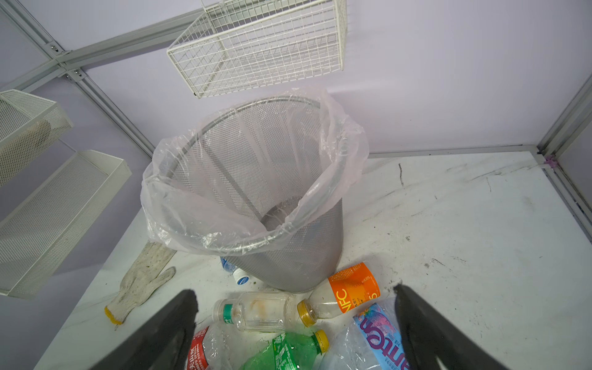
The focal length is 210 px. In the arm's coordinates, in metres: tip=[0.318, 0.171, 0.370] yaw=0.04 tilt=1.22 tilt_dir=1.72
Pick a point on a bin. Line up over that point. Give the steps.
Bin: pixel (304, 255)
Where the gripper would land: (347, 356)
Offset right in the picture ≈ -0.033 m
Offset up in the picture ≈ 0.099 m
Picture right, in the arm's axes = (cos(yaw), sin(yaw)) = (cos(0.04), sin(0.04)) = (0.999, 0.040)
Picture up, in the arm's axes = (-sin(yaw), cos(yaw)) = (-0.040, 0.999)
Move = offset right × picture right + offset up × picture up = -0.033 × (0.999, 0.040) + 0.099 × (-0.040, 0.999) = (-0.037, 0.098) m
Target = tip + move = (0.318, 0.171) + (-0.037, 0.098) = (0.281, 0.269) m
Length of the move = √((-0.037)² + 0.098²) = 0.105 m
Lined up already (within 0.02 m)? 0.105 ≥ 0.02, so no
